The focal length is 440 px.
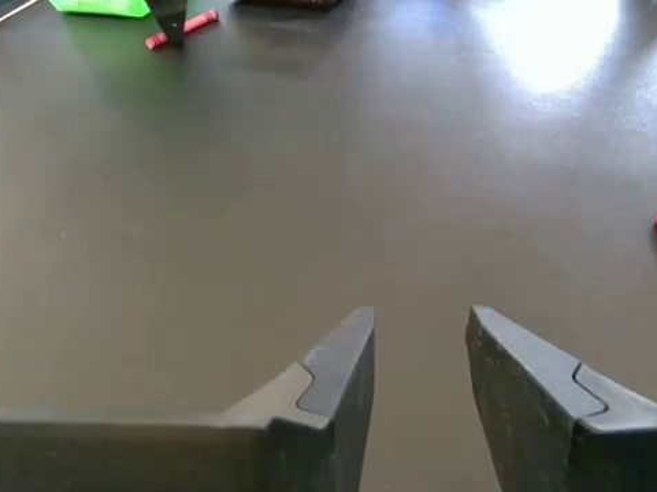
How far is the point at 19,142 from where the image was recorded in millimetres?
355

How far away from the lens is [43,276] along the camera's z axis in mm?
255

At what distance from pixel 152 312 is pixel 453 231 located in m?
0.160

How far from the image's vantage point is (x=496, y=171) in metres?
0.261

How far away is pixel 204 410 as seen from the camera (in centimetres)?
18.8

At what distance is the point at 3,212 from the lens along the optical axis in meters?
0.299

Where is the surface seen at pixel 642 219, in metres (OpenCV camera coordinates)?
(0.167, -0.014, 0.221)

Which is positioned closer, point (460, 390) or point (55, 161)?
point (460, 390)

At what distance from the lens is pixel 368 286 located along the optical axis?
0.218 metres

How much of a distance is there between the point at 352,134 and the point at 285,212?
3.29 inches

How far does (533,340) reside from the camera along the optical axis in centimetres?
7.8

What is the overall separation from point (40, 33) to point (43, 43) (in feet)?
0.097

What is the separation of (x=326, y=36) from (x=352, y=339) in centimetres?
39.2

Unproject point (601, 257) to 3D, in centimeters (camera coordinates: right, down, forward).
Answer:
(13.6, 0.6, 20.9)

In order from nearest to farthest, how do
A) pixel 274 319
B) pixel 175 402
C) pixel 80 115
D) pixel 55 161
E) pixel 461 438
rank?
pixel 461 438
pixel 175 402
pixel 274 319
pixel 55 161
pixel 80 115

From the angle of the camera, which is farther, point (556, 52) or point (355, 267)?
point (556, 52)

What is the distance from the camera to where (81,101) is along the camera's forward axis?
38.8 cm

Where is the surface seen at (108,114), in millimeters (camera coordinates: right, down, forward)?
(-174, -105, 368)

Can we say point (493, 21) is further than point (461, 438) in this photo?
Yes

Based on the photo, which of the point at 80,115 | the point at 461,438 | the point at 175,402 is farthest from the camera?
the point at 80,115

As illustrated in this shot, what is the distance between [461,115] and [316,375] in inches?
10.87

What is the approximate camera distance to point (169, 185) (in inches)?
11.63

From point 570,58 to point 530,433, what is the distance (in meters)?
0.363
